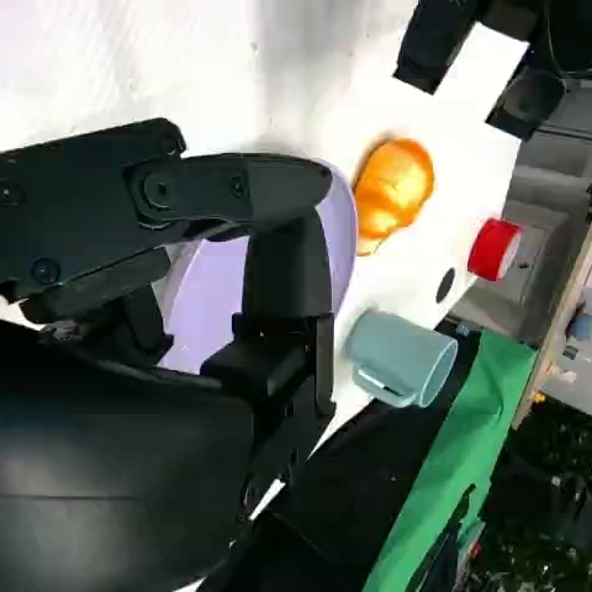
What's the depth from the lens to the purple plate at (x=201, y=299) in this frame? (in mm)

307 mm

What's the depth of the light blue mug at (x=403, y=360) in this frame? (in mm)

482 mm

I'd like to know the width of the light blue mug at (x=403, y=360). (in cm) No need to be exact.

9 cm

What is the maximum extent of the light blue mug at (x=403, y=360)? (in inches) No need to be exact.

5 in

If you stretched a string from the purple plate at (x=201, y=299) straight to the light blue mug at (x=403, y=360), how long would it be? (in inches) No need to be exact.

10 in

